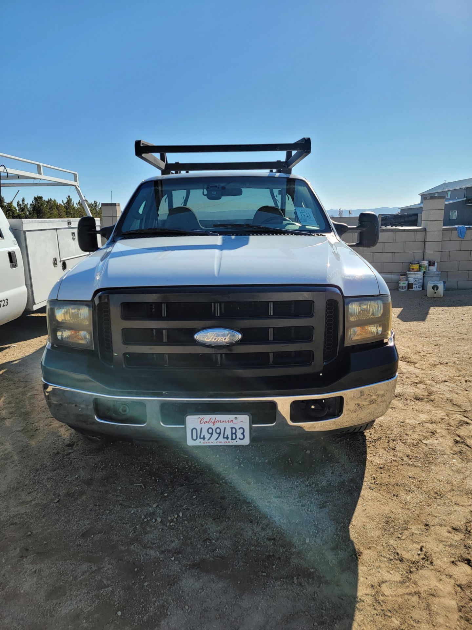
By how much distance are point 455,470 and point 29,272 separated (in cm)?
554

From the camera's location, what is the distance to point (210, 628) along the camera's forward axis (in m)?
1.75

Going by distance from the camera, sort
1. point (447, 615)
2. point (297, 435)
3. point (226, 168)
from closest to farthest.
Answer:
1. point (447, 615)
2. point (297, 435)
3. point (226, 168)

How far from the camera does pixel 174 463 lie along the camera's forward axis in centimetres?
300

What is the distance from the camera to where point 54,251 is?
660 cm

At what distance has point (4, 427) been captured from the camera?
3582 millimetres

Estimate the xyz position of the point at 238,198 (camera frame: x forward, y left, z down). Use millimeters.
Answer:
(3877, -26, -1081)

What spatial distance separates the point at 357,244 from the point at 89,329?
2499 millimetres

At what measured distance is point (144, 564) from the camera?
210 centimetres

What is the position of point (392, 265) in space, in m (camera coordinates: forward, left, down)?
(10.77, -4.03, -1.27)

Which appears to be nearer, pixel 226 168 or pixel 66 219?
pixel 226 168

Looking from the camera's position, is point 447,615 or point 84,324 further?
point 84,324

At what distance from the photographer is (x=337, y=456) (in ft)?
10.1

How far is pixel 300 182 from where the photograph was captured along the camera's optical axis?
4000 millimetres

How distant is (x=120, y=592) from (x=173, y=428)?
0.77 metres

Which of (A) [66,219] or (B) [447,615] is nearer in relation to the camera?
(B) [447,615]

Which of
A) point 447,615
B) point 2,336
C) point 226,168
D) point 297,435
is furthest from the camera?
point 2,336

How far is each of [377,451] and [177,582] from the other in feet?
5.87

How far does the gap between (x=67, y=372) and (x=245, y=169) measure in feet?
9.63

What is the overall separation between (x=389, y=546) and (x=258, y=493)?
2.65 feet

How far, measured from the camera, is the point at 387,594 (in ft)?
6.29

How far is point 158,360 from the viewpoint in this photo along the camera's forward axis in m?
2.39

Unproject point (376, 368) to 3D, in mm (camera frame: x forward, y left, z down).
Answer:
(2377, -801, 305)
